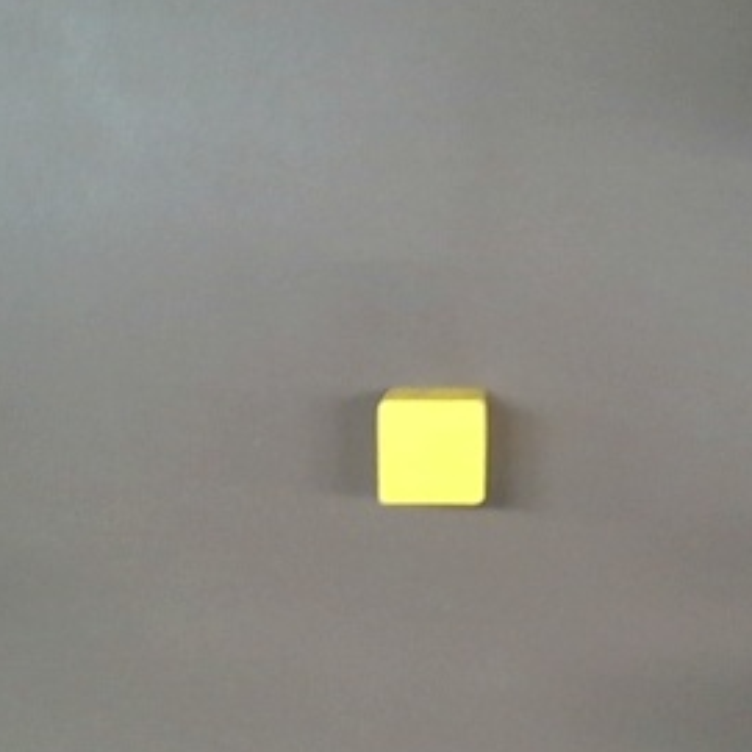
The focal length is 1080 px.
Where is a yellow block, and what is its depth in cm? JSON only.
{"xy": [425, 428], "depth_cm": 50.0}
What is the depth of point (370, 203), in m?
0.526
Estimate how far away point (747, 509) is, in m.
0.543
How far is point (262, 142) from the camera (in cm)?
52.4
